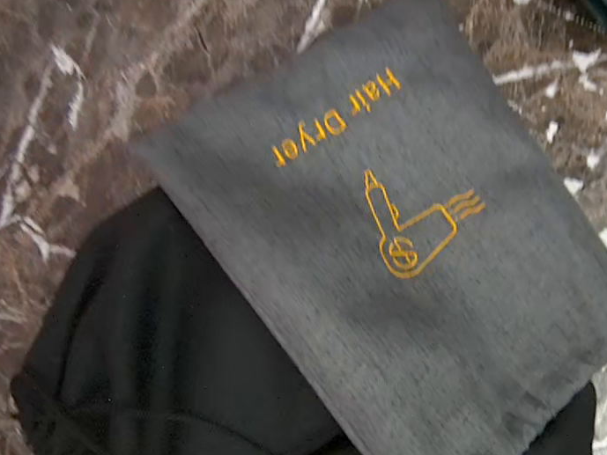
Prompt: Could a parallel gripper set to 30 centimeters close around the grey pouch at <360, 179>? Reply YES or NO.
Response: YES

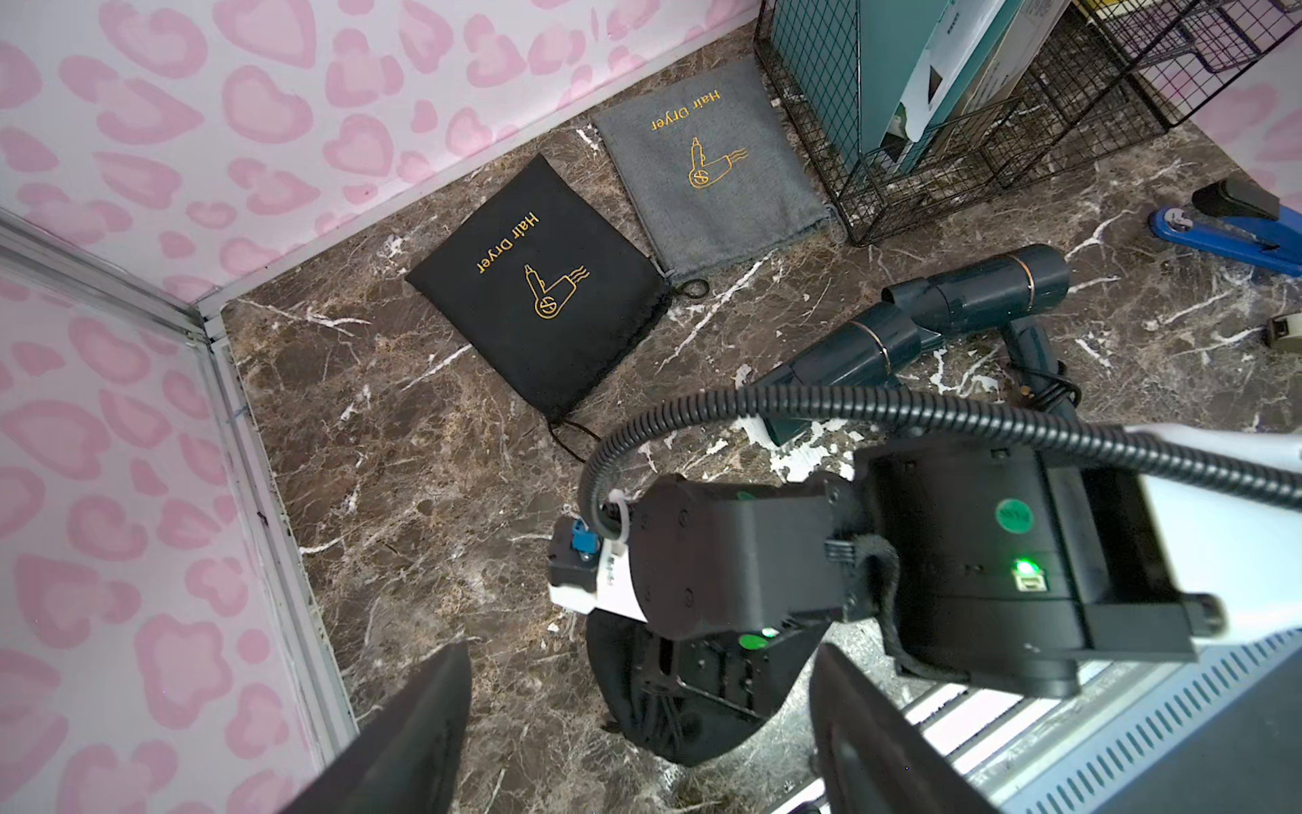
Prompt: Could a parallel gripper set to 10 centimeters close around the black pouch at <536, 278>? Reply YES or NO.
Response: NO

